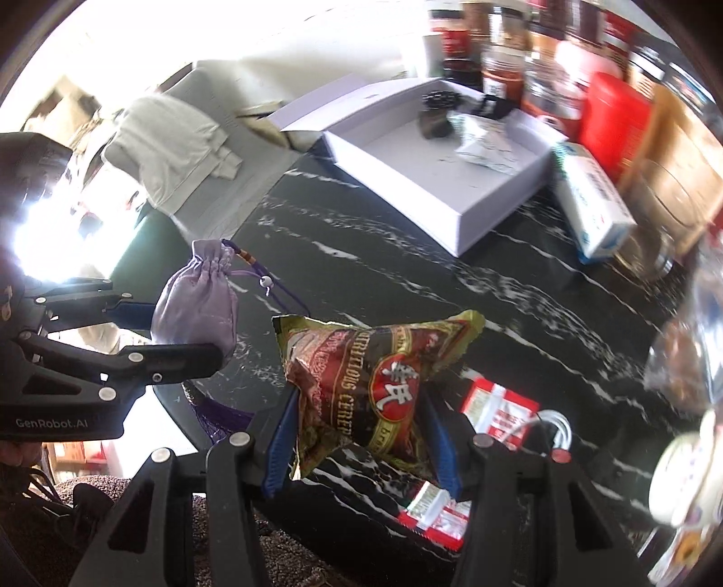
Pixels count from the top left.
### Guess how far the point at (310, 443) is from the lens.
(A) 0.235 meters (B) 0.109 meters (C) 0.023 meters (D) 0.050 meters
B

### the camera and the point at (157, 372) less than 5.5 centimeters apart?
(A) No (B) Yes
A

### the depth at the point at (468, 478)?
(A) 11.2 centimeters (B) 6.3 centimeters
B

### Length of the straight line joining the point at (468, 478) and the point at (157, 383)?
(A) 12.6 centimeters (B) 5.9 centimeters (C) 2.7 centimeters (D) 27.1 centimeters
A

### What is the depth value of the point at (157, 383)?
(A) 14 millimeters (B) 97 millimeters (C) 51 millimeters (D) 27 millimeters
B

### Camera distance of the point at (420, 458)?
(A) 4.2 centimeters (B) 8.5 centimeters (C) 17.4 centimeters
B

